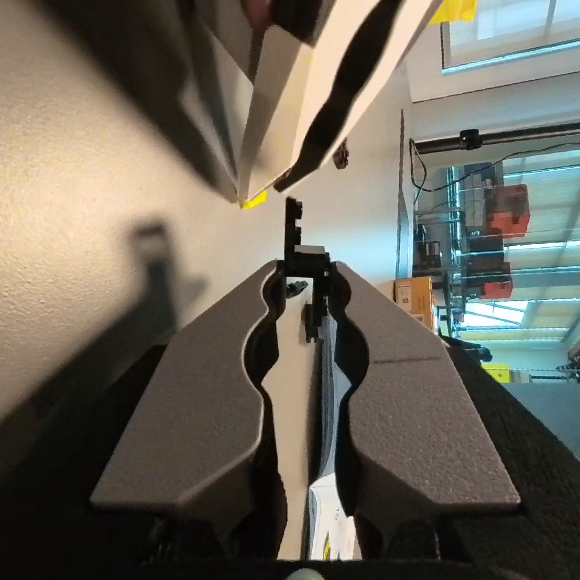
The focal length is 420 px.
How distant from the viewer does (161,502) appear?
0.211ft

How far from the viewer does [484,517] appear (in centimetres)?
6.0

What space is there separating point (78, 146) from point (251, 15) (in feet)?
0.224

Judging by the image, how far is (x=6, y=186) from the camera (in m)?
0.085

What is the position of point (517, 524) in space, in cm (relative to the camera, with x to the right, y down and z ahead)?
(3.3, 3.4, 5.9)

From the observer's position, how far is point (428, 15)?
0.164 m

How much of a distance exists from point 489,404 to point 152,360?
0.070 m

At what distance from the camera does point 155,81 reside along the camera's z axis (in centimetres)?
12.8

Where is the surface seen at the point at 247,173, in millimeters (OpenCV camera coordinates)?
(-15, -42, 155)

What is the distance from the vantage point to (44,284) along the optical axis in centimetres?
9.2

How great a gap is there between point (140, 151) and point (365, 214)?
29.6 centimetres

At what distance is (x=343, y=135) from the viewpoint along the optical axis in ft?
0.563

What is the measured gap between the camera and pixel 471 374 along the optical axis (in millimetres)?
86

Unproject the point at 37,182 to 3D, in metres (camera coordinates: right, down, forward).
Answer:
(-0.052, -0.022, 0.092)

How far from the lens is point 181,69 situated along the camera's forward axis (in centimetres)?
14.0
